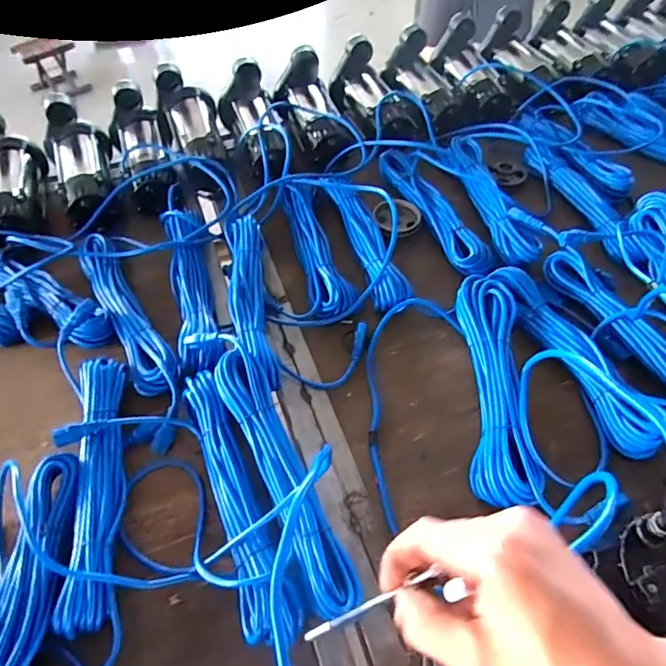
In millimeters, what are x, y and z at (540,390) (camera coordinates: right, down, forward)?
(300, 83, 734)

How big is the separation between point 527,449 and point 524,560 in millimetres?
429

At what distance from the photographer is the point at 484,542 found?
0.239 m

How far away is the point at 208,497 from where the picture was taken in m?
0.647

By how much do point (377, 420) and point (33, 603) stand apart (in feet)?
1.495

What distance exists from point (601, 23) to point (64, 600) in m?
1.649

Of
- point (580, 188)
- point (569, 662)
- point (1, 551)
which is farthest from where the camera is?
point (580, 188)

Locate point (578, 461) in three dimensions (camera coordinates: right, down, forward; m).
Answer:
(0.341, 0.178, 0.704)

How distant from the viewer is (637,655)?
222 millimetres

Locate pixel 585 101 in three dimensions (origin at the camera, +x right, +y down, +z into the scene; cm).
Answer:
(56.6, -52.0, 113.5)

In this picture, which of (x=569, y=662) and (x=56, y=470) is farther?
(x=56, y=470)

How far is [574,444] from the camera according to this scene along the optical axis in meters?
0.712

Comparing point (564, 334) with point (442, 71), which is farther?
point (442, 71)

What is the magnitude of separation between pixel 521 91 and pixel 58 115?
104.3 cm

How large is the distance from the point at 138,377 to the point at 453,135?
0.807 meters

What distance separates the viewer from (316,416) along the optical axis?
72.3 centimetres

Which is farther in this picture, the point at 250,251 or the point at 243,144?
the point at 243,144

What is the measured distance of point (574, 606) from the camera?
226mm

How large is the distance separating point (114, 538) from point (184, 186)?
69.8 centimetres

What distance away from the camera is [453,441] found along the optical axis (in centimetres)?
70.8

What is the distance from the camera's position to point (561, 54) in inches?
49.86

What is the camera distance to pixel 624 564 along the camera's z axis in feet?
1.271

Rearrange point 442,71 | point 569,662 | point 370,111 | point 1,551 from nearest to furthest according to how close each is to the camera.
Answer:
point 569,662, point 1,551, point 370,111, point 442,71
